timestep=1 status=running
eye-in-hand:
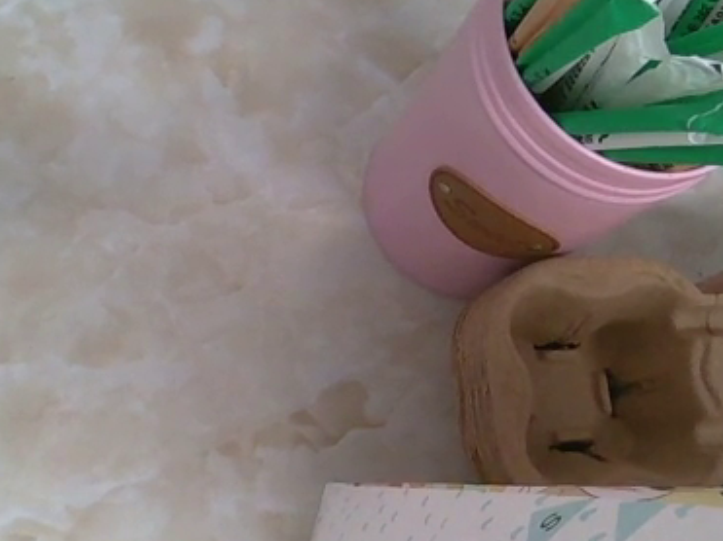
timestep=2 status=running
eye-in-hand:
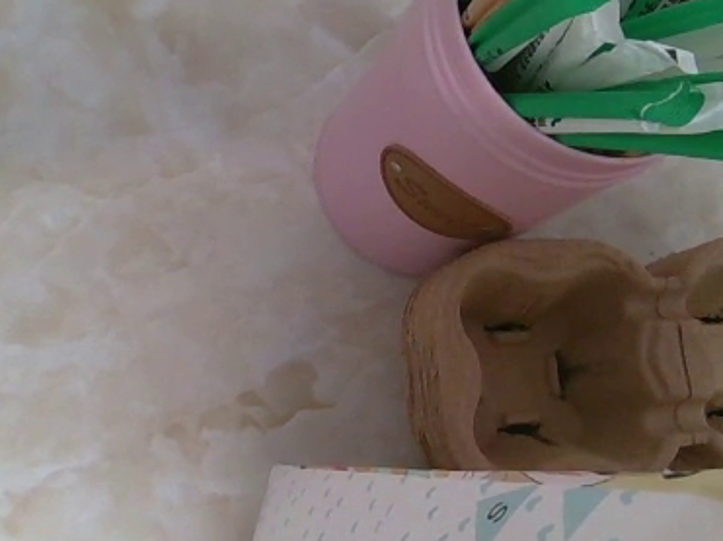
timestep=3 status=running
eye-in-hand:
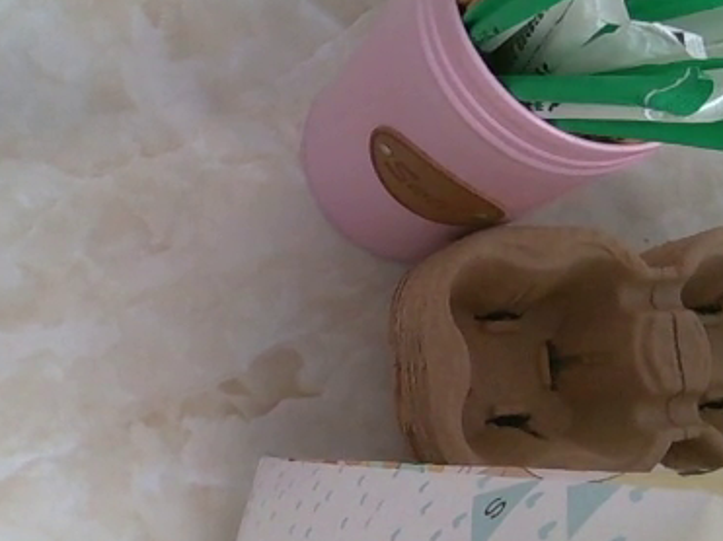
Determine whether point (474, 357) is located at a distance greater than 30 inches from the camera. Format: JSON {"estimate": false}
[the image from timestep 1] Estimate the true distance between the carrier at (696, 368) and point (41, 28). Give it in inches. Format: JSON {"estimate_in": 13.4}
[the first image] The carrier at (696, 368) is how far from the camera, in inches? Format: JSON {"estimate_in": 12.7}
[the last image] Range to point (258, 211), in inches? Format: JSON {"estimate_in": 14.1}
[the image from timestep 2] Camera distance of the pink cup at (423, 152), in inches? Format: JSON {"estimate_in": 11.2}
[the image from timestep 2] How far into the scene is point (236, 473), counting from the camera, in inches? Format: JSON {"estimate_in": 13.2}
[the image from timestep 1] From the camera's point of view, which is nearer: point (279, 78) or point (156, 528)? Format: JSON {"estimate": "point (156, 528)"}
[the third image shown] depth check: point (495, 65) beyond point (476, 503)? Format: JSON {"estimate": true}
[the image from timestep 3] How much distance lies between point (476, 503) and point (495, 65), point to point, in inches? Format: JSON {"estimate_in": 6.0}
